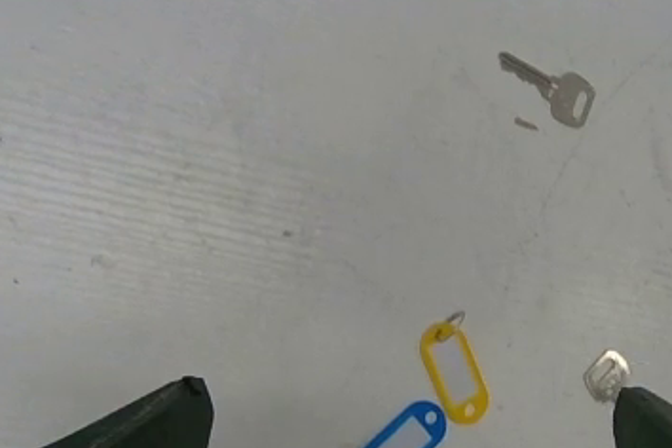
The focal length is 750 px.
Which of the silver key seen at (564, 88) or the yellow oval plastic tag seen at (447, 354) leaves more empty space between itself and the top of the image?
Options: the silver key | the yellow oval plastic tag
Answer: the yellow oval plastic tag
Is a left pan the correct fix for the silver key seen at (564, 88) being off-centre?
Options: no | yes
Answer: no
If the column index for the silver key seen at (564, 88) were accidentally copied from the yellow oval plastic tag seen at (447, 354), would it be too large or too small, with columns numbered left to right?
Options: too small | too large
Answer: too small
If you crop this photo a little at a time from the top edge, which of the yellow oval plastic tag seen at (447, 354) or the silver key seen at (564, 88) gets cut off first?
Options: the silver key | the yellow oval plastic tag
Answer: the silver key
